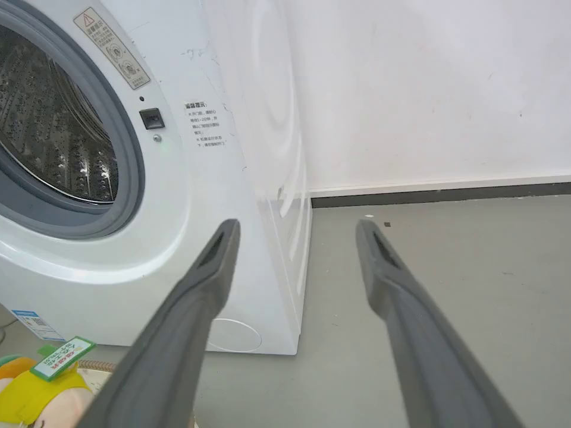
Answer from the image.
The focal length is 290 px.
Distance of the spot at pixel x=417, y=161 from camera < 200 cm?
yes
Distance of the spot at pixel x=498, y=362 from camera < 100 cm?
yes
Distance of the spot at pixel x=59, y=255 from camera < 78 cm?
yes
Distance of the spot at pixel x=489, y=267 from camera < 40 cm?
no
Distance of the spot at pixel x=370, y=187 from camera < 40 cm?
no
